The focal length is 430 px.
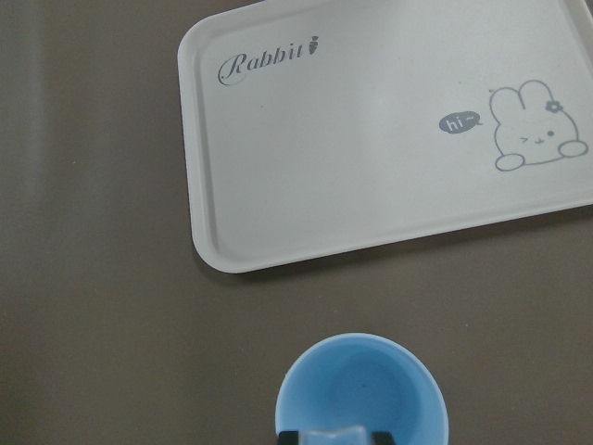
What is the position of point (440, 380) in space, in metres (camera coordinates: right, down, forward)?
(0.088, 0.099, 0.265)

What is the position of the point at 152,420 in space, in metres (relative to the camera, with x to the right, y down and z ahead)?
(-0.099, 0.136, 0.292)

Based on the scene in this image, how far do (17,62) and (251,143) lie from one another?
25.9cm

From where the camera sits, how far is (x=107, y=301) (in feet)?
1.056

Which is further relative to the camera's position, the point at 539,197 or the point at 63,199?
the point at 63,199

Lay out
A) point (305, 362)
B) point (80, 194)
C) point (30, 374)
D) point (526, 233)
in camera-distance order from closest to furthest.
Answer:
point (305, 362) → point (526, 233) → point (30, 374) → point (80, 194)

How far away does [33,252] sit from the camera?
1.136 ft

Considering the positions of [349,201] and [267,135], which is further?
[267,135]

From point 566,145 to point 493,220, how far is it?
7.5cm

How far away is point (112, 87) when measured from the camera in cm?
37.6

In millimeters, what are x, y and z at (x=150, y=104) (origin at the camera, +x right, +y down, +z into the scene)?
(-125, -99, 364)

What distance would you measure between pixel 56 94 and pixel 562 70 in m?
0.414

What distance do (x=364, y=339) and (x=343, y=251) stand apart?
0.094 meters

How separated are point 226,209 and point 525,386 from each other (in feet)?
0.749

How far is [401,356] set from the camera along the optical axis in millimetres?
203

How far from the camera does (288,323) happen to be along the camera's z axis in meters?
0.292

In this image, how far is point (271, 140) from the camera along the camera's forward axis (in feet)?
1.089

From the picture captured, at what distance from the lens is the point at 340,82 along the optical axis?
334 mm

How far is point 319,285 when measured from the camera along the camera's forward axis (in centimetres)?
29.5

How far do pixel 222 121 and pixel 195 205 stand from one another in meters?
0.073

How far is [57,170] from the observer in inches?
14.31

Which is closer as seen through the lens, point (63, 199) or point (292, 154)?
point (292, 154)

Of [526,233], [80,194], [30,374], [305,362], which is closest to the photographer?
[305,362]
